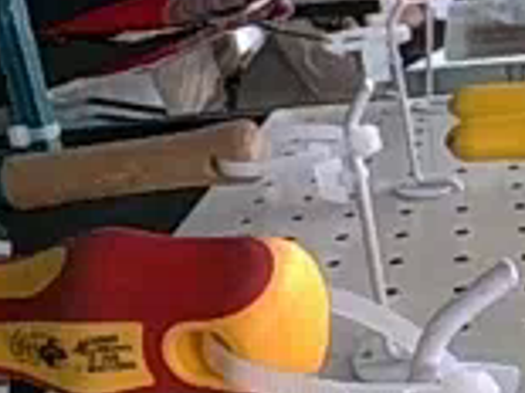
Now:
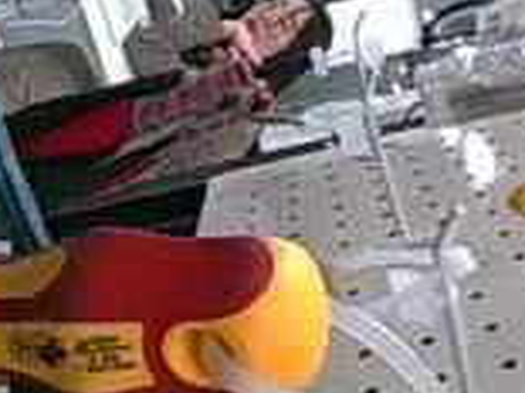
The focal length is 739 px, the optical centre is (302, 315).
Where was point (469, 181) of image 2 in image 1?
hidden
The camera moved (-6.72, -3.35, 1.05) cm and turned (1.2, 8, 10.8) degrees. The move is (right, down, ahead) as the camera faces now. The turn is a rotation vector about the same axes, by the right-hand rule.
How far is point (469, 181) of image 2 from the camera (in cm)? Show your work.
Match in image 1: hidden, so can't triangulate
Depth ≈ 49.5 cm
